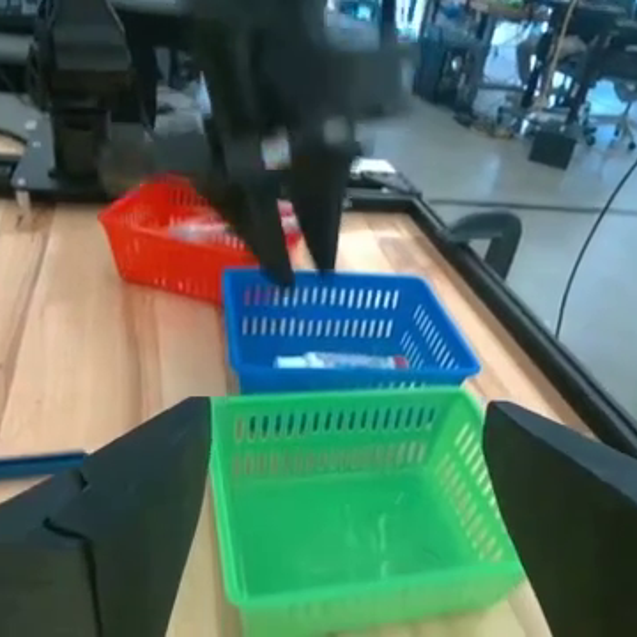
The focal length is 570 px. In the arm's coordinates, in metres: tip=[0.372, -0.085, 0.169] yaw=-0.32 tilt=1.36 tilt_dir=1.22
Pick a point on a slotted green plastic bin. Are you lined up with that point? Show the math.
Slotted green plastic bin: pixel (367, 540)
Where the gripper would land if it went straight down: below the image
Error right in the image ≈ 0.049 m
Error up in the image ≈ 0.107 m
Image right, in the arm's axes = (cos(yaw), sin(yaw)) = (cos(-0.32), sin(-0.32)) = (0.949, -0.315)
Image up, in the arm's axes = (-sin(yaw), cos(yaw)) = (0.315, 0.949)
Move = error right * image right + error up * image up = 0.049 * (0.949, -0.315) + 0.107 * (0.315, 0.949) = (0.080, 0.086) m
Target = tip + move = (0.372, -0.085) + (0.080, 0.086) = (0.452, 0.001) m
Distance to move = sqrt(0.080^2 + 0.086^2) = 0.117 m
Lined up (within 0.02 m)? 0.117 >= 0.02, so no
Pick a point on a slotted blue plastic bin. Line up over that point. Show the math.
Slotted blue plastic bin: pixel (370, 315)
Where the gripper would land if it went straight down: below the image
Error right in the image ≈ 0.062 m
Error up in the image ≈ 0.288 m
Image right, in the arm's axes = (cos(yaw), sin(yaw)) = (cos(-0.32), sin(-0.32)) = (0.949, -0.315)
Image up, in the arm's axes = (-sin(yaw), cos(yaw)) = (0.315, 0.949)
Move = error right * image right + error up * image up = 0.062 * (0.949, -0.315) + 0.288 * (0.315, 0.949) = (0.150, 0.254) m
Target = tip + move = (0.372, -0.085) + (0.150, 0.254) = (0.522, 0.169) m
Distance to move = sqrt(0.150^2 + 0.254^2) = 0.295 m
Lined up already (within 0.02 m)? 0.295 >= 0.02, so no
